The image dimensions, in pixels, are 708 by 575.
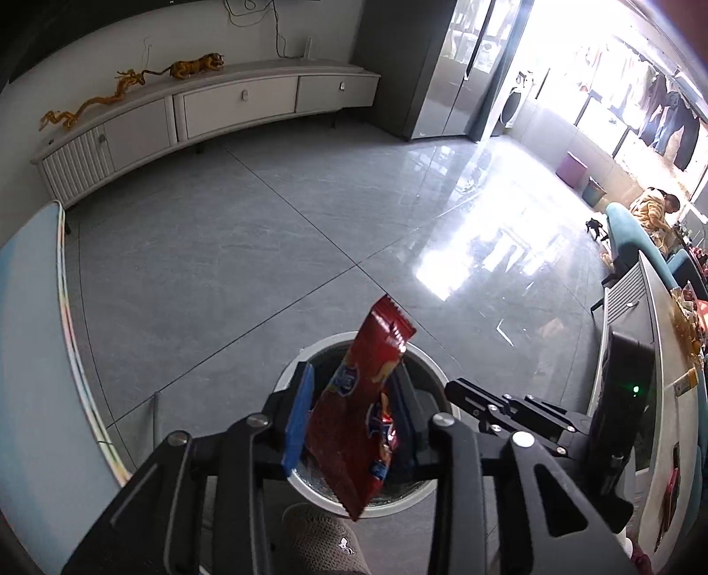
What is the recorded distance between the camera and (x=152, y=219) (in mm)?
753

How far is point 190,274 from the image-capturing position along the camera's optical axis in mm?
666

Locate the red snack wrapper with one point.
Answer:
(358,424)

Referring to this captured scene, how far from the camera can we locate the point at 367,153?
1251 mm

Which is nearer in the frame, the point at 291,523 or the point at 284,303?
the point at 291,523

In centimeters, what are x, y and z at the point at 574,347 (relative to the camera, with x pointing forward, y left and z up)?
(80.4, -90.1, -19.8)

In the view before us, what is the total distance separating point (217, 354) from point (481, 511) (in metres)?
0.62

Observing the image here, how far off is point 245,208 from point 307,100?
2.486 ft

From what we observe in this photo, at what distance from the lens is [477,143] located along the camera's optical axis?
1932mm

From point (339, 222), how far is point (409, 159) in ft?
2.41

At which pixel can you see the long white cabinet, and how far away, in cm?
(212, 105), 81.6 cm

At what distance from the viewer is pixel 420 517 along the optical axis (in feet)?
1.42

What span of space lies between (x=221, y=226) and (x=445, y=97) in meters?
1.52

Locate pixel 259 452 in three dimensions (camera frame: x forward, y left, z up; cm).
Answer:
(7.5, 3.0, -5.1)

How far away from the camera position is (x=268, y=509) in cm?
39.8

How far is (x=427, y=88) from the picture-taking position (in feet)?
3.71

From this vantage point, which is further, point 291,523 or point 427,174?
point 427,174

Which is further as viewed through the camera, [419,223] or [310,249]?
[419,223]

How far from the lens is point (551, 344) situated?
0.78 m

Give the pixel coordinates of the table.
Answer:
(31, 354)
